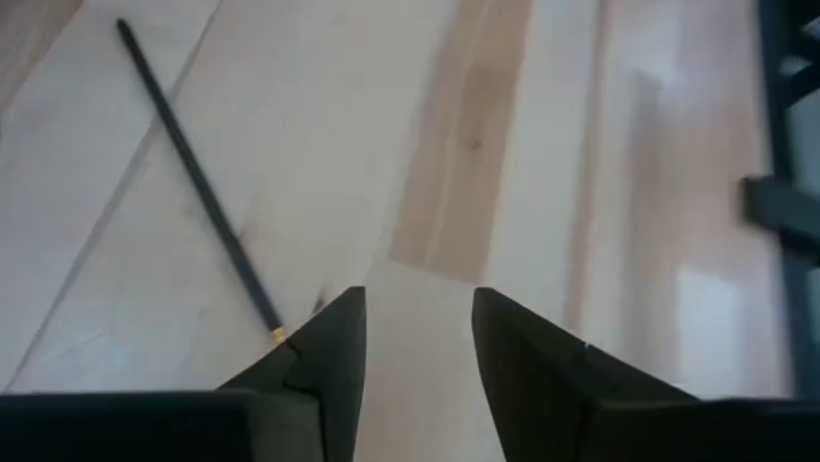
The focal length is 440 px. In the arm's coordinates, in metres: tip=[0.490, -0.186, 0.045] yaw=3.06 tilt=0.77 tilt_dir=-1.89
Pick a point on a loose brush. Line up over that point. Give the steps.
Loose brush: pixel (199, 175)
Spot straight below the gripper: (388, 337)
Offset right in the picture ≈ -0.069 m
Offset up in the picture ≈ 0.052 m
Picture right, in the arm's axes = (cos(yaw), sin(yaw)) = (cos(3.06), sin(3.06)) = (-0.997, 0.082)
Picture up, in the arm's axes = (-sin(yaw), cos(yaw)) = (-0.082, -0.997)
Move = offset right × picture right + offset up × picture up = -0.069 × (-0.997, 0.082) + 0.052 × (-0.082, -0.997) = (0.065, -0.058) m
Target = tip + move = (0.490, -0.186) + (0.065, -0.058) = (0.555, -0.244) m
Distance to move = √(0.065² + (-0.058)²) = 0.087 m
Lined up to begin with (within 0.02 m)? 0.087 ≥ 0.02, so no
